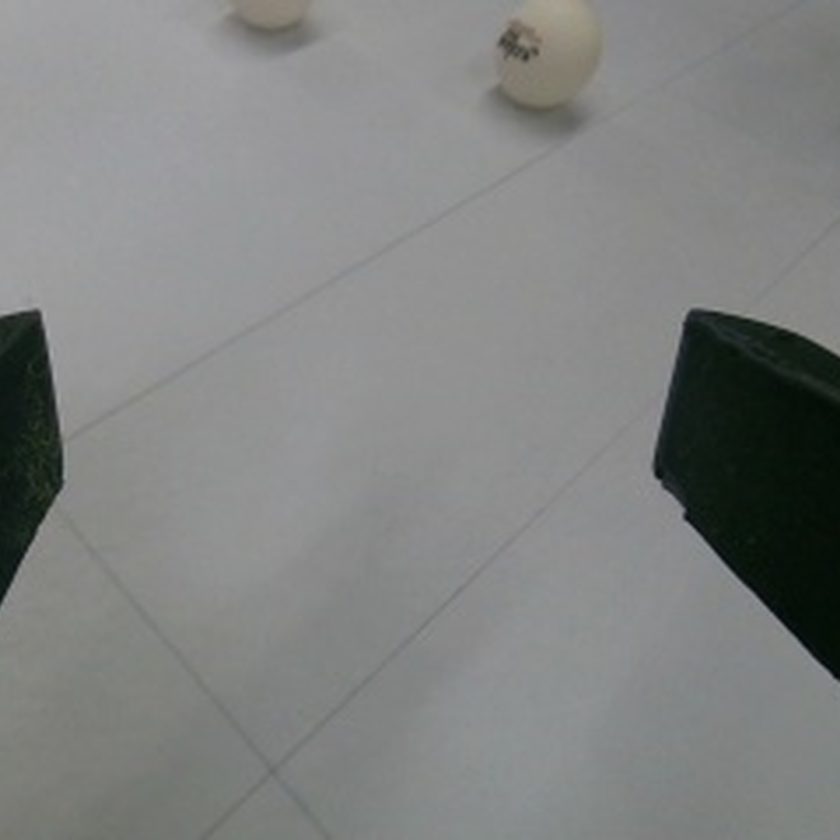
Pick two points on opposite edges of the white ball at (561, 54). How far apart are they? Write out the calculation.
Physical size: about 3.7 cm
Edges: (498, 54), (600, 54)
Size in the image = 600 - 498 = 102 px
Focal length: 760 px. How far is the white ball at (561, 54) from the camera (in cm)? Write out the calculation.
Distance from the camera = focal length * physical size / size in the image = 760 * 3.7 / 102 = 27.6 cm
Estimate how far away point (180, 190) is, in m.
0.252
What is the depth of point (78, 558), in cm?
17.1
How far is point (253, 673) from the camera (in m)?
0.159
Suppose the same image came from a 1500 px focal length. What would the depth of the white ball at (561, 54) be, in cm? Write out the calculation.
Distance from the camera = focal length * physical size / size in the image = 1500 * 3.7 / 102 = 54.4 cm
